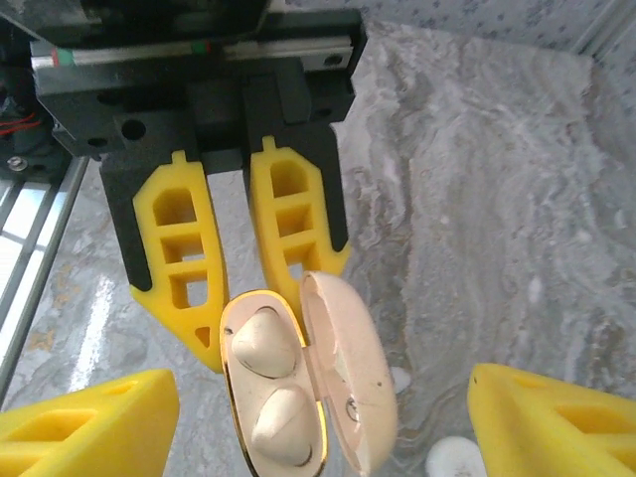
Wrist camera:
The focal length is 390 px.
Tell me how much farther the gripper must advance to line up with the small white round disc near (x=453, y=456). Looks like 0.115 m.
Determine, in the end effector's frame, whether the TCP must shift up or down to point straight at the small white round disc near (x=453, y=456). Go down.
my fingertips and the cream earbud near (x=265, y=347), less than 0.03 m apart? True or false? true
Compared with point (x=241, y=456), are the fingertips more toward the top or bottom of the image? The fingertips are nearer the top of the image than point (x=241, y=456).
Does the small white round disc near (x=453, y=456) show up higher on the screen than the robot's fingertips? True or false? False.
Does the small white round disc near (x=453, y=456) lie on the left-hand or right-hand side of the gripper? My answer: right.
